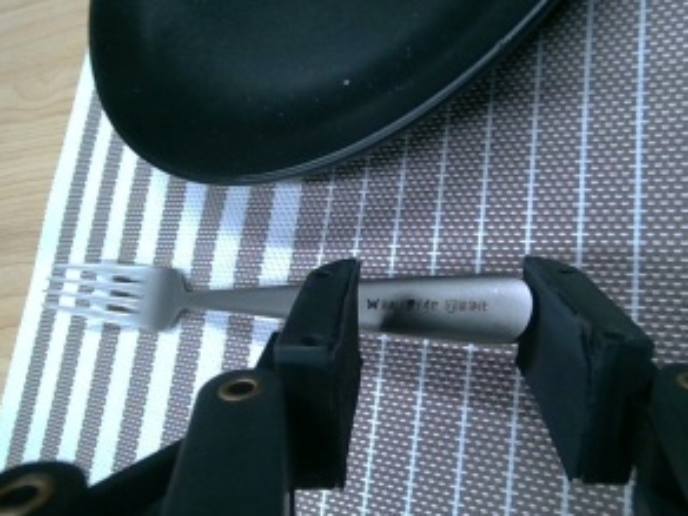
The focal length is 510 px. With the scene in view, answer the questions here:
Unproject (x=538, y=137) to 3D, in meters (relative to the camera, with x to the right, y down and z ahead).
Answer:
(0.051, -0.032, 0.131)

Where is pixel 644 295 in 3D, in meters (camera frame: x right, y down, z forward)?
(0.068, 0.009, 0.109)

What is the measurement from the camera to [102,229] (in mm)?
228

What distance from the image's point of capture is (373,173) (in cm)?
15.7

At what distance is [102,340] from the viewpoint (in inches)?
8.34

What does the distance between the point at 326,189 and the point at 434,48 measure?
54mm

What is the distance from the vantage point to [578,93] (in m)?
0.127

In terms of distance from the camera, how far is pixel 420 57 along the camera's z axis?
14.3 cm

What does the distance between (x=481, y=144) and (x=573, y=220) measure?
1.34 inches

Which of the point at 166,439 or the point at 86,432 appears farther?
the point at 86,432

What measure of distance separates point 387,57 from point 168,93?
0.089 meters

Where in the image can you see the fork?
(255, 307)

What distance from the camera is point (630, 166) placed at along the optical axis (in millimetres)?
116

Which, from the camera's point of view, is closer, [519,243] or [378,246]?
[519,243]

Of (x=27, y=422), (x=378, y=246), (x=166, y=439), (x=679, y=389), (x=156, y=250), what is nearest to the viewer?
(x=679, y=389)

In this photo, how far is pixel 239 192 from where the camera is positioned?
0.615 ft

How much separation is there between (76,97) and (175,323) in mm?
143

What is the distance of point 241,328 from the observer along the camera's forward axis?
0.569ft
